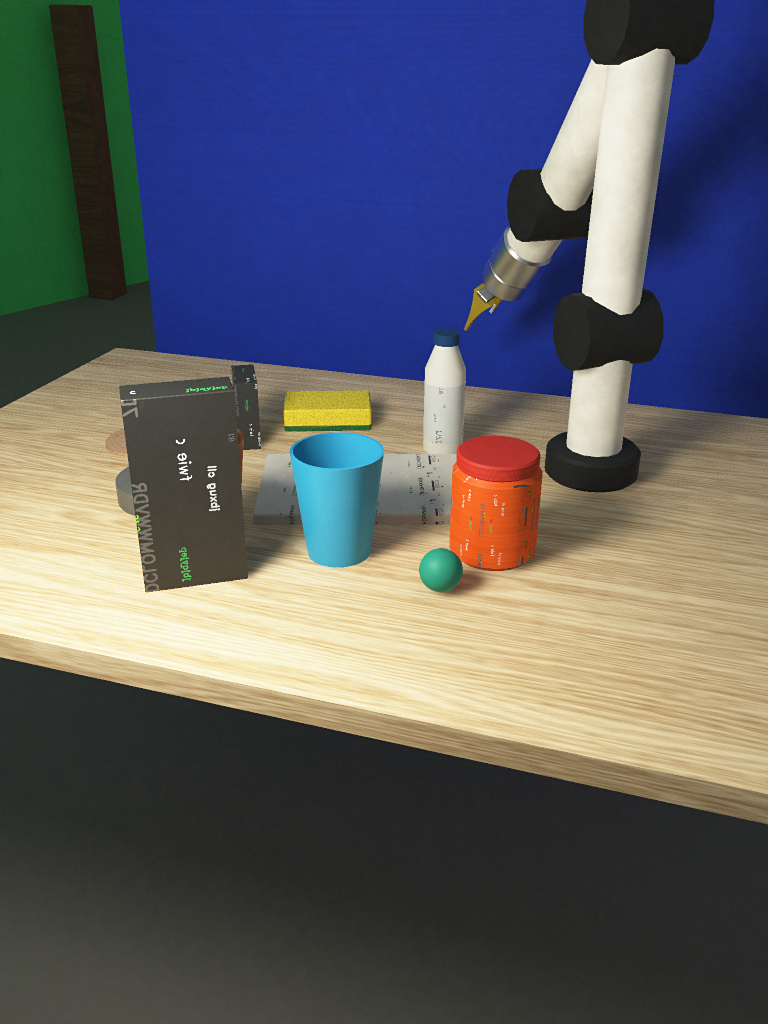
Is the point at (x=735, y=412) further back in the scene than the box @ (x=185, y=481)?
yes
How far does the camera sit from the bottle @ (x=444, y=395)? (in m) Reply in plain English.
I'd say 1.10 m.
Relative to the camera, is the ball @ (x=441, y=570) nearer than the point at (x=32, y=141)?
yes
